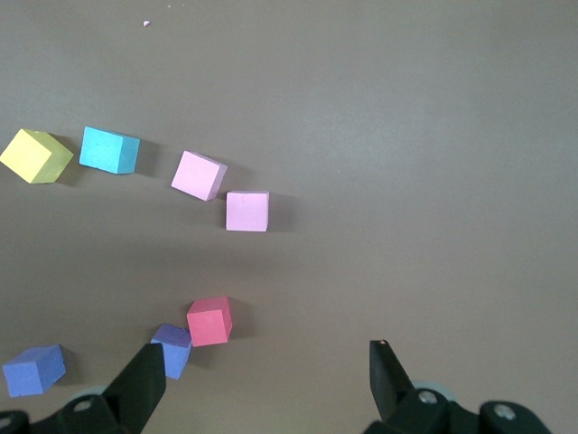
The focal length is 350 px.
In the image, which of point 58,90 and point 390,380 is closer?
point 390,380

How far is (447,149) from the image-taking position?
0.58 meters

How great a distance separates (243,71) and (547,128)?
1.675 ft

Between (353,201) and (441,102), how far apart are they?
21.4 centimetres

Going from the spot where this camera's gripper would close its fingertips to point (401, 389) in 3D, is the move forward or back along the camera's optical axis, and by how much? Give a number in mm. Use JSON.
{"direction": "back", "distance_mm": 50}

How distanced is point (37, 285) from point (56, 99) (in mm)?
334

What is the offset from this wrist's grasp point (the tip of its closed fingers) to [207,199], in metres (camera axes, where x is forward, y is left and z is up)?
(0.382, 0.120, 0.090)

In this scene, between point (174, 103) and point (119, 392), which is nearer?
point (119, 392)

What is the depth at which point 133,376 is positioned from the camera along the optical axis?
120 mm

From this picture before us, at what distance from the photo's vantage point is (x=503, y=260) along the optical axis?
0.61m

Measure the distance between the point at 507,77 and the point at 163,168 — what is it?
0.59 metres

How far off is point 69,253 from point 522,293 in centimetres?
81.4

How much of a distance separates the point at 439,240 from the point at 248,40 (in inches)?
18.20

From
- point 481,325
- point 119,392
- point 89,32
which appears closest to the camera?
point 119,392

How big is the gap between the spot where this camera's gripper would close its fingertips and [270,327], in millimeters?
495

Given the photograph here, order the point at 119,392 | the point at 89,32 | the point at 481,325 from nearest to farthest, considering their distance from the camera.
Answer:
the point at 119,392 → the point at 89,32 → the point at 481,325

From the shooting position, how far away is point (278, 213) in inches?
23.81

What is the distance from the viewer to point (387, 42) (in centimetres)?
55.7

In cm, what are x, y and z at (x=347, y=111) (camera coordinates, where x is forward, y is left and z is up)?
(57.6, -9.2, 17.6)

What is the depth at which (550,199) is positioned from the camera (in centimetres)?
59.0

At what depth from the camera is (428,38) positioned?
0.56 m

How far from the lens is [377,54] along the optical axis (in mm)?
561

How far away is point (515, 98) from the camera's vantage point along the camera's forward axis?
1.856 feet

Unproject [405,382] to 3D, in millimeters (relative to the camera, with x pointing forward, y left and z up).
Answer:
(116, -38, -54)

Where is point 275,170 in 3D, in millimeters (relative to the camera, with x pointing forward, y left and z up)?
(594, 27, 81)

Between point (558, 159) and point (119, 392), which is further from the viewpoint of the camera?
point (558, 159)

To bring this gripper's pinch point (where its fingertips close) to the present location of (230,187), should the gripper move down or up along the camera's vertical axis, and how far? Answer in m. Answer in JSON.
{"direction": "up", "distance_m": 0.113}
